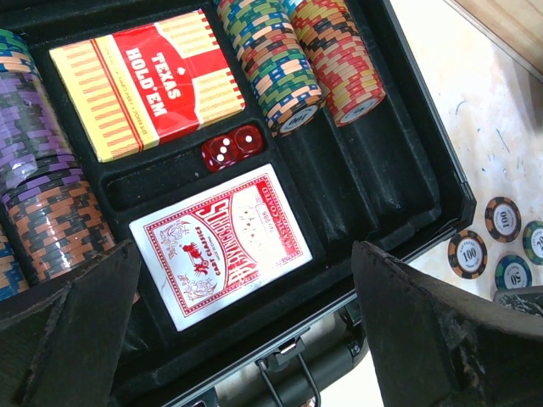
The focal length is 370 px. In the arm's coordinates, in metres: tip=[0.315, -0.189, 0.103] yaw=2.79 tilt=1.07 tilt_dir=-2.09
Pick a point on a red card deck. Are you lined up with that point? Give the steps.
Red card deck: at (221, 245)
Spot straight below the gripper: (213, 256)
Gap right in the picture ≈ 0.005 m
Gap up in the picture ≈ 0.006 m
Picture right, in the arm's axes = (cos(yaw), sin(yaw)) = (cos(2.79), sin(2.79)) = (-0.939, 0.344)
Picture up, in the arm's axes = (-sin(yaw), cos(yaw)) = (-0.344, -0.939)
Move = gap right · picture right + gap up · picture up = 0.005 · (-0.939, 0.344) + 0.006 · (-0.344, -0.939) = (-0.007, -0.004) m
New position = tip + move = (0.315, -0.189) + (-0.007, -0.004) = (0.308, -0.193) m
Length of the move = √((-0.007)² + (-0.004)²) = 0.008 m
Lined up (within 0.02 m)? 0.008 < 0.02, so yes
